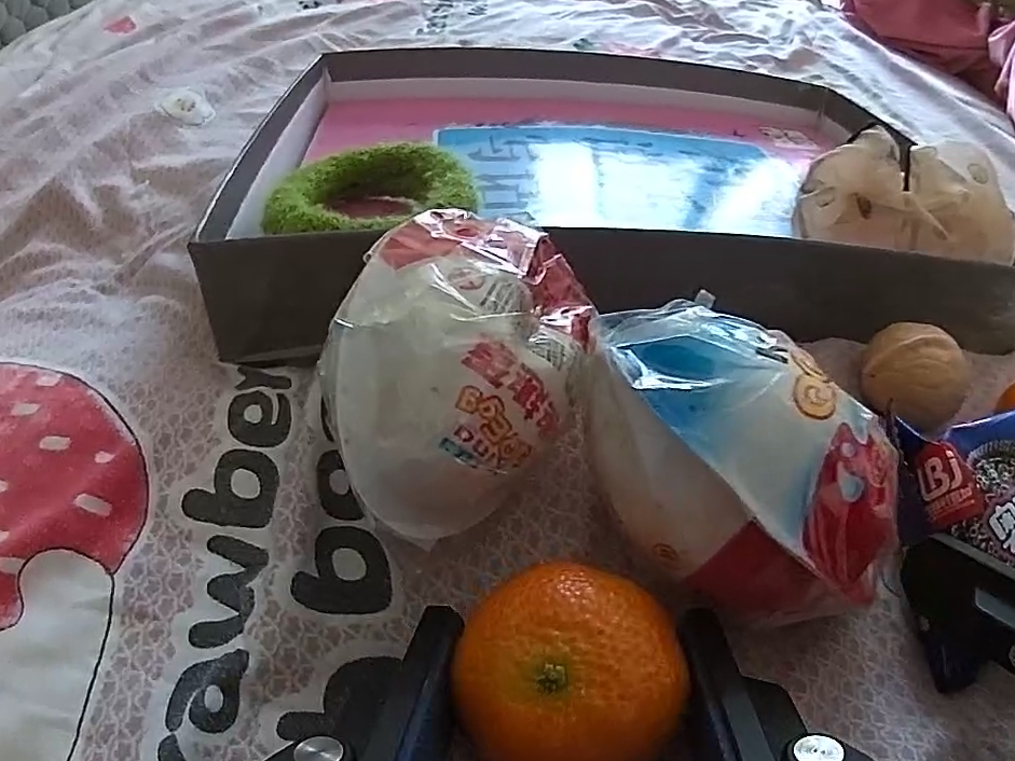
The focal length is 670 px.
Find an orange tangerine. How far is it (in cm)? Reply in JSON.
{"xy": [572, 676], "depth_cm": 9.5}
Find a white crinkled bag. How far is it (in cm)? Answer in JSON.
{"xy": [905, 206], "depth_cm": 20.5}
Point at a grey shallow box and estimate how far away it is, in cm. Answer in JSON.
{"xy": [618, 270], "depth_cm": 16.9}
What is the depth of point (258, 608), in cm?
11.8
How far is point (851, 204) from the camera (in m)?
0.214
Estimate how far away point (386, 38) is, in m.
0.407
